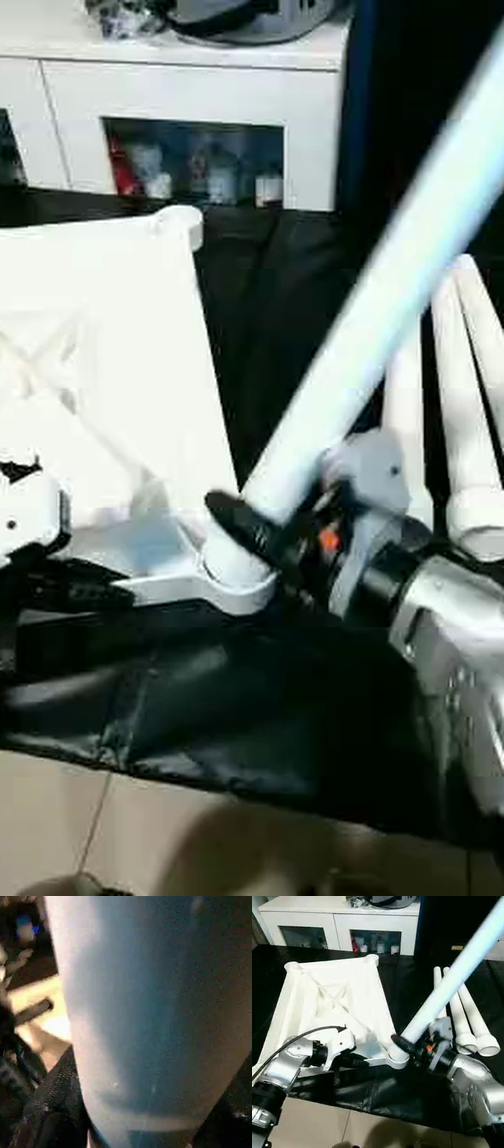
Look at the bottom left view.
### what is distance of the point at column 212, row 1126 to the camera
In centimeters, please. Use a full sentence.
The point at column 212, row 1126 is at a depth of 7.6 centimeters.

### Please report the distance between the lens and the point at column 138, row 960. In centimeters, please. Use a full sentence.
The distance from the camera to the point at column 138, row 960 is 4.0 centimeters.

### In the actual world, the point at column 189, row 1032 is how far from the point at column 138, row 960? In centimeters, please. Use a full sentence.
The distance from the point at column 189, row 1032 to the point at column 138, row 960 is 1.9 centimeters.

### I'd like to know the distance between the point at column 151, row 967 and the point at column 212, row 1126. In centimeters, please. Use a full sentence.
Measured in 3D, the distance from the point at column 151, row 967 to the point at column 212, row 1126 is 6.4 centimeters.

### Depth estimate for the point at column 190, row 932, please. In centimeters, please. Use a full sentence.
The distance from the camera to the point at column 190, row 932 is 3.6 centimeters.

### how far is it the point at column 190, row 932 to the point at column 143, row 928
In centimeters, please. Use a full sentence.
The distance from the point at column 190, row 932 to the point at column 143, row 928 is 0.8 centimeters.

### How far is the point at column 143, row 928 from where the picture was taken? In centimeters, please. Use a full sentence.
Seen from the camera, the point at column 143, row 928 lies at a depth of 3.7 centimeters.

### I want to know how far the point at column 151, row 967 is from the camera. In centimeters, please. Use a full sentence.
Judging by eye, the point at column 151, row 967 is 4.0 centimeters from the camera.

